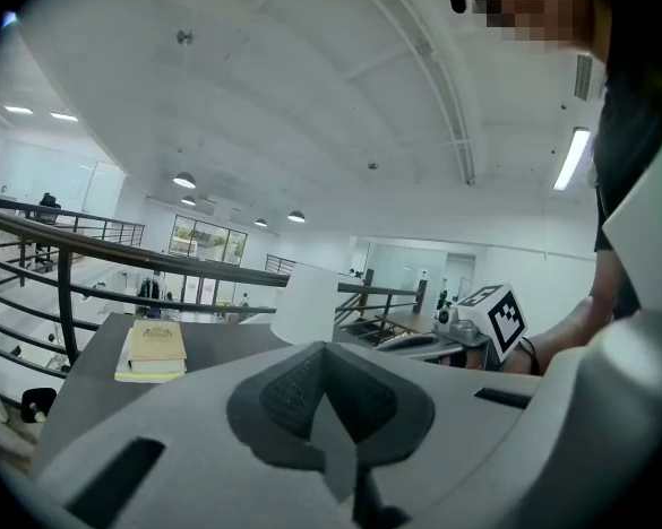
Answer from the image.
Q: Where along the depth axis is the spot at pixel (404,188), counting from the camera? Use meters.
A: 4.1 m.
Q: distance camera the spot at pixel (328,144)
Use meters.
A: Estimated at 3.3 m.
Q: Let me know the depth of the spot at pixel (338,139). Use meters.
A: Close to 3.1 m.
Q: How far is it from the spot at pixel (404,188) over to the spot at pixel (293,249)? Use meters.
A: roughly 4.6 m
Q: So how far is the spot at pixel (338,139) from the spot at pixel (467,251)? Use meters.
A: That's roughly 4.7 m.
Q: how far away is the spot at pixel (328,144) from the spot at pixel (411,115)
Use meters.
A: Best guess: 1.8 m.
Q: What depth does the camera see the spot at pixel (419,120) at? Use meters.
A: I'd say 2.2 m.
